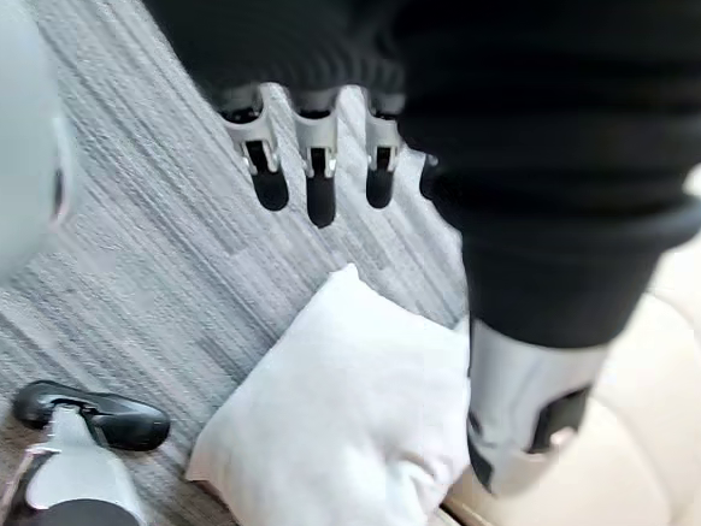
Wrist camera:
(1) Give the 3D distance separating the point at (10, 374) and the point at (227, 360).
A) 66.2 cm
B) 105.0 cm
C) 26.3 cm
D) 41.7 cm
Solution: C)
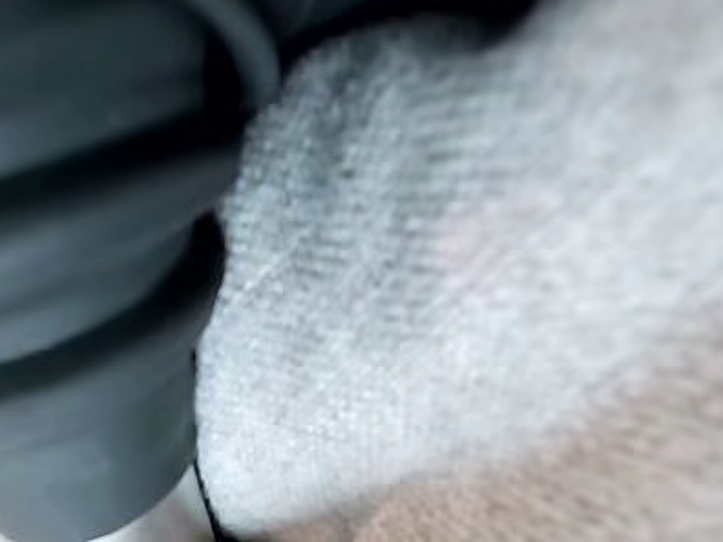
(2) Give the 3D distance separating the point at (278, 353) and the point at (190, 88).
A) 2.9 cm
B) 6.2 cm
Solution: A)
